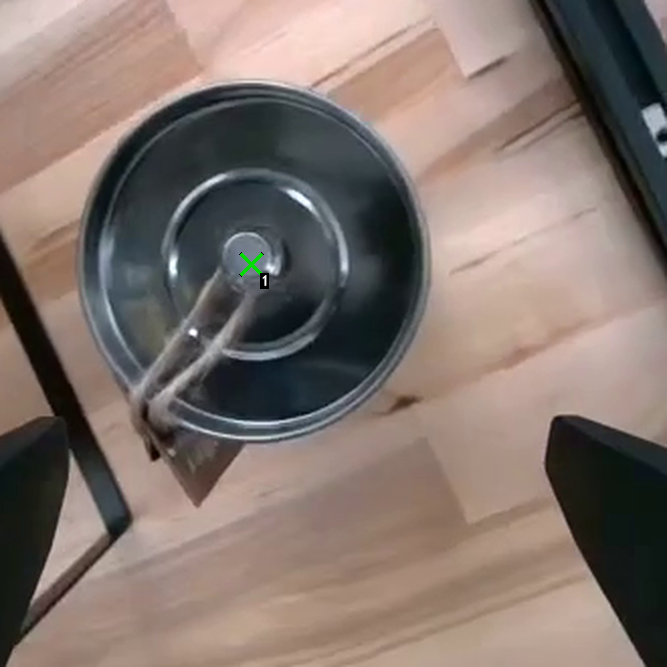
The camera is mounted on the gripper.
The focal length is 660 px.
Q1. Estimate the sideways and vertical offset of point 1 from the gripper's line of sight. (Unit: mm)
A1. left: 12 mm, up: 19 mm

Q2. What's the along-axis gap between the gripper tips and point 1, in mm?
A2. 41 mm

